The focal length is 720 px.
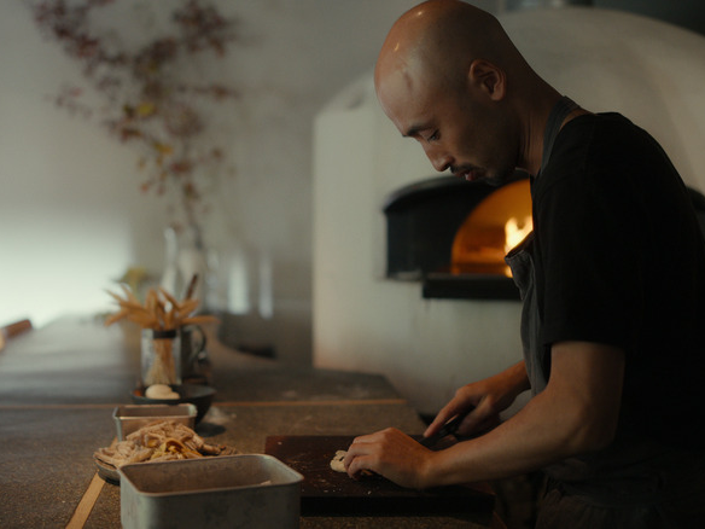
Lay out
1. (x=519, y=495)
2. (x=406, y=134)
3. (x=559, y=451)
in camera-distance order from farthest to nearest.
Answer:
(x=519, y=495) > (x=406, y=134) > (x=559, y=451)

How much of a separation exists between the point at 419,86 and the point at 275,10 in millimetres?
3324

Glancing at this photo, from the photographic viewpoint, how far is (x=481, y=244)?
9.47 ft

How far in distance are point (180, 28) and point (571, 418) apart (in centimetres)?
365

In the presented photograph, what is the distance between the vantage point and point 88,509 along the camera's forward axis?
1010mm

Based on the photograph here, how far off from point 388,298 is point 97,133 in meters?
2.10

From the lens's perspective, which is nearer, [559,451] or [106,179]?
[559,451]

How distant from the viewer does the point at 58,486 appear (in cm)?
111

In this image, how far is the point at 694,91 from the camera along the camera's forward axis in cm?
238

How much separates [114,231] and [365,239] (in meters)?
1.75

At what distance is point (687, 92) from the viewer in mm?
2373

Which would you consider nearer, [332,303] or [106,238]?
[332,303]

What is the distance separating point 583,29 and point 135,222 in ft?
8.34

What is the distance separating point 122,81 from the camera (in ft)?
12.8

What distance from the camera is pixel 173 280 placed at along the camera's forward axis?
129 inches

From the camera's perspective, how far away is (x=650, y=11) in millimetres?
3411

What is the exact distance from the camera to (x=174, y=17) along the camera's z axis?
3.91 meters

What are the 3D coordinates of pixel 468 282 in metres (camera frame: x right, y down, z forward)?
(0.37, 0.06, 2.32)

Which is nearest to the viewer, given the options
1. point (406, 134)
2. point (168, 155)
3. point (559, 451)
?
point (559, 451)

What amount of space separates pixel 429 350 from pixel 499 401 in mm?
1423

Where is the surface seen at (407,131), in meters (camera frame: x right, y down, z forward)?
(0.08, -0.18, 0.99)

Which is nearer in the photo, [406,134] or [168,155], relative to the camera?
[406,134]

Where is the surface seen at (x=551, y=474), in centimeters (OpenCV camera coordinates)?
(29, 30, 106)
